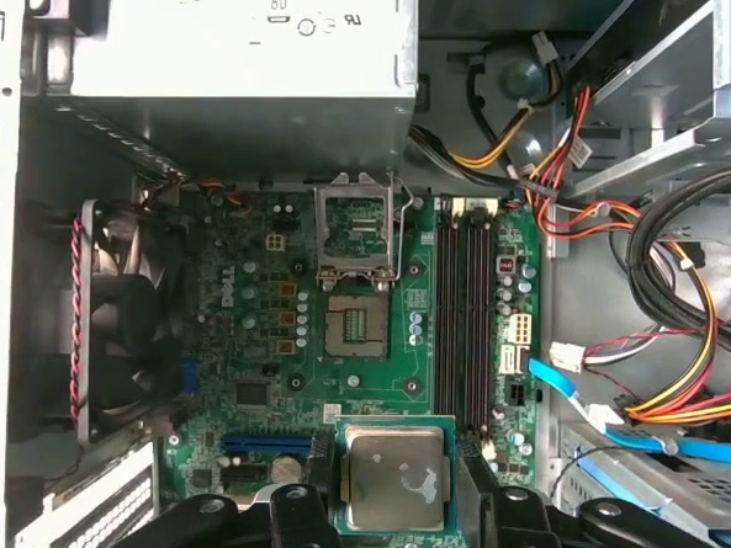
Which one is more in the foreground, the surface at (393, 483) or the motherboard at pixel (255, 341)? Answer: The surface at (393, 483) is in front.
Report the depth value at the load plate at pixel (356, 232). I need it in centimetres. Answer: Estimated at 31.7 centimeters.
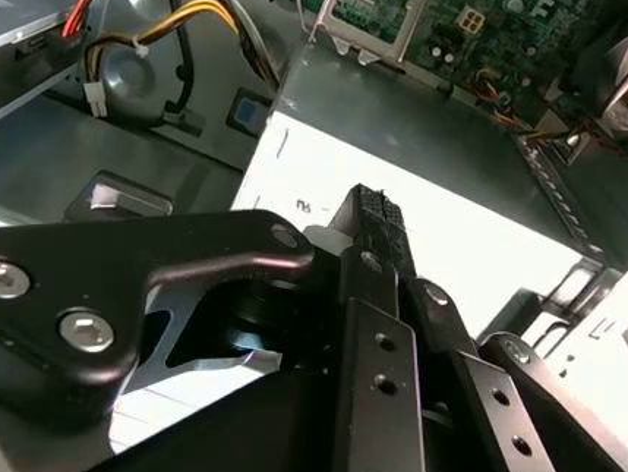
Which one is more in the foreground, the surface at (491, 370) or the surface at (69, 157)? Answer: The surface at (491, 370) is in front.
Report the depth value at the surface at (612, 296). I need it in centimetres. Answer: Estimated at 20.9 centimeters.
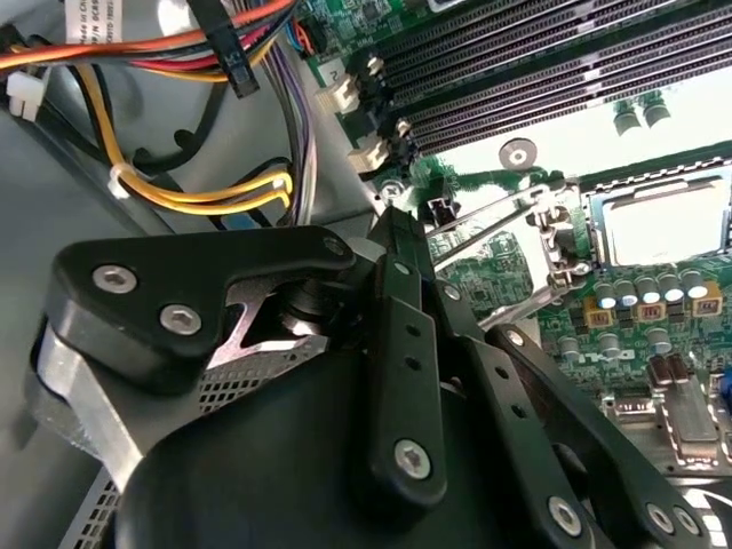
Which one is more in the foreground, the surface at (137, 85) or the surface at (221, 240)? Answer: The surface at (221, 240) is in front.
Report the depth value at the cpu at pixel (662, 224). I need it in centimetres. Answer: Estimated at 14.2 centimeters.
